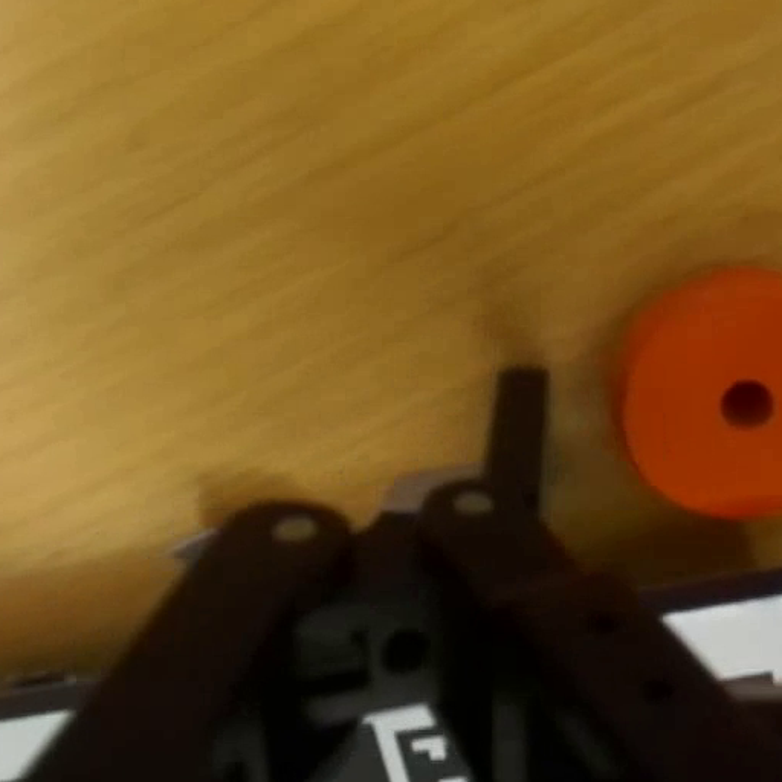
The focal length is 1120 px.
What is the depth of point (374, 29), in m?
0.147
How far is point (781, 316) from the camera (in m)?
0.153
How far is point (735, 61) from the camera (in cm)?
15.0
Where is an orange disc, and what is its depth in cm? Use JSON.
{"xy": [750, 374], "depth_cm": 15.5}
